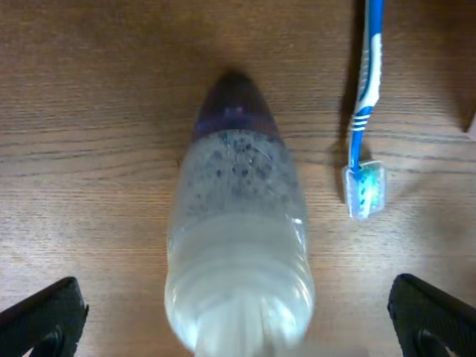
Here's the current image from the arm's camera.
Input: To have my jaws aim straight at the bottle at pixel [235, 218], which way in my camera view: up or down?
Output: Up in the wrist-cam view.
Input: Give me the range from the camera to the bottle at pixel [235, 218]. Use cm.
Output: I'd say 8.6 cm.
